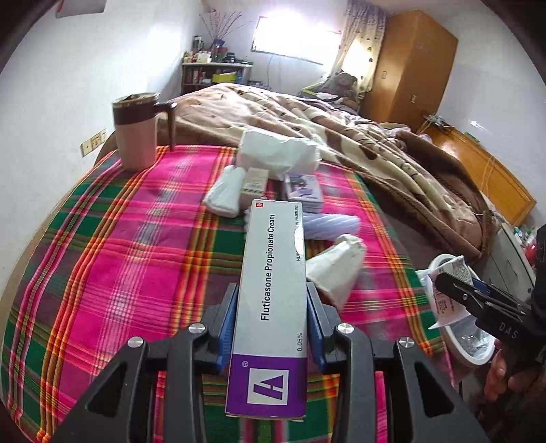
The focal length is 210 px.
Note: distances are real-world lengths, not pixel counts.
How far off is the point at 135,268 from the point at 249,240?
15.5cm

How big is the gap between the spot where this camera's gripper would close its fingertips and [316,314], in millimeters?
46

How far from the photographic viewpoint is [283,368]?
0.079 meters

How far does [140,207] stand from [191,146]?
0.635 feet

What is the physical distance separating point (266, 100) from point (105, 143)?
0.866 meters

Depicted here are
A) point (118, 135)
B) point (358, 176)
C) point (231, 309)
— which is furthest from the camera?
point (358, 176)

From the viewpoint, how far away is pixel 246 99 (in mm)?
1055

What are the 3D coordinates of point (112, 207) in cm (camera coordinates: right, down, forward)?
(-22.8, -4.1, 24.1)

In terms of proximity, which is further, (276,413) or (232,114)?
(232,114)

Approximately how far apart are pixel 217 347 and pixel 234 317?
26mm

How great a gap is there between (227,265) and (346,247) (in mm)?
131

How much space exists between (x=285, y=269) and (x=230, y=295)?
1.25 inches

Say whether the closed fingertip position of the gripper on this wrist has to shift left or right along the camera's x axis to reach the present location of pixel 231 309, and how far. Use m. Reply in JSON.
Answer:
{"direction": "left", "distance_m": 0.018}

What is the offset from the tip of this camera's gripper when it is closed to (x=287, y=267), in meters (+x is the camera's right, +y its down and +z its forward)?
(0.010, -0.017, -0.019)

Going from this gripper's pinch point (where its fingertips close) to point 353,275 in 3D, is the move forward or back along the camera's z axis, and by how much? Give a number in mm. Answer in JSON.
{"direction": "forward", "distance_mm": 75}

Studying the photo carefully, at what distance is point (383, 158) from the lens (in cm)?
65.4

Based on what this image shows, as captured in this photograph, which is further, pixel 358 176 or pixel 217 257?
pixel 358 176

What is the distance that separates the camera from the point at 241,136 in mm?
590

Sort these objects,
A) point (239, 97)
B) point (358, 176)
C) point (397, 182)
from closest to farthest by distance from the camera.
point (358, 176) → point (397, 182) → point (239, 97)

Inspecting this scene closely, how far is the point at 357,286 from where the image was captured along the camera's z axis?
0.765 ft

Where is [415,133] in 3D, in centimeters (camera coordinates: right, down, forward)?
(146.1, -102.3, 154.4)

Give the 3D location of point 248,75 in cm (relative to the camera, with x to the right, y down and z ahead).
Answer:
(-24.2, -183.5, 188.5)

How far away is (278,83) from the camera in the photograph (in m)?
2.074

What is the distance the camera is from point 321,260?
8.39 inches

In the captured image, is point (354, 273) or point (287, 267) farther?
point (354, 273)

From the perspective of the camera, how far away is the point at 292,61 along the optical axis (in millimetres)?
1872

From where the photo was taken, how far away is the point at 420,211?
514 mm
